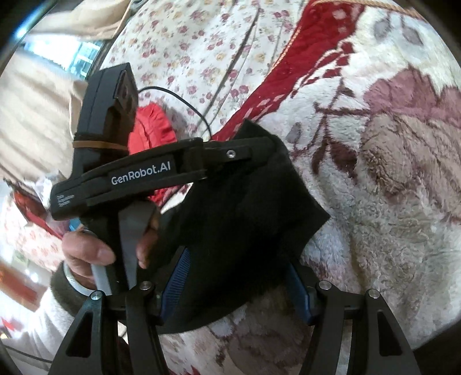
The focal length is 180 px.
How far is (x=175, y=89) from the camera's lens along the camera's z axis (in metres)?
0.42

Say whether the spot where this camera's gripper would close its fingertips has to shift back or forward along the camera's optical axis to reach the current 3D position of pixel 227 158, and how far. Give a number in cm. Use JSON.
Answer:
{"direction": "back", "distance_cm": 2.8}

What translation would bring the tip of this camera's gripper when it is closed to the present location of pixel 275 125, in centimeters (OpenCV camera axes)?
(5.0, -12.8, 5.7)

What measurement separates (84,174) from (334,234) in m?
0.15

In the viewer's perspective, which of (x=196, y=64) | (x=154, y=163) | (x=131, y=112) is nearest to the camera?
(x=154, y=163)

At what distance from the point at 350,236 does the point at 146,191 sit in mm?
114

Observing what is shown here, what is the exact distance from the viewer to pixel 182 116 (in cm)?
43.9

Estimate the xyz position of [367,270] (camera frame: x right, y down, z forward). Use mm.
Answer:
(73, 36, 70)

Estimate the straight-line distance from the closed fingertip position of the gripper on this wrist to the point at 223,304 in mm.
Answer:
49

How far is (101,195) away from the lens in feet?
0.24

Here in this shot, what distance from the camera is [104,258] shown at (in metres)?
0.09

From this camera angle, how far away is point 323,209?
105 mm

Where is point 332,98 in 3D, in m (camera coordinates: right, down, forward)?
(0.091, -0.096, 0.121)

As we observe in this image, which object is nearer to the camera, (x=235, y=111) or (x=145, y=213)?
(x=145, y=213)

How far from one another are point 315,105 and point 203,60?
1.311 ft

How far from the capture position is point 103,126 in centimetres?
8.0

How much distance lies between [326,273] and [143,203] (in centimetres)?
13.9

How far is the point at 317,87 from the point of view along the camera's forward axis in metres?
0.15

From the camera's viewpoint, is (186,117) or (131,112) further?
(186,117)

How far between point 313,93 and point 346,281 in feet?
0.59

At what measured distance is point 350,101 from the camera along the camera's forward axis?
0.10 metres

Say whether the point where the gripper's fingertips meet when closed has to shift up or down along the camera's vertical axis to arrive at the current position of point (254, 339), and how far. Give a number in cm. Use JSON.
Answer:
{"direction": "down", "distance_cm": 6.7}

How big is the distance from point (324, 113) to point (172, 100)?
45.5cm

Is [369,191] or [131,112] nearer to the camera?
[369,191]

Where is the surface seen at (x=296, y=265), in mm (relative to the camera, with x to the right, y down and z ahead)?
(37, 35, 93)

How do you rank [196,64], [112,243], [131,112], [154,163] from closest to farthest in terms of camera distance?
1. [154,163]
2. [112,243]
3. [131,112]
4. [196,64]

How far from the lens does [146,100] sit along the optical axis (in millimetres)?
449
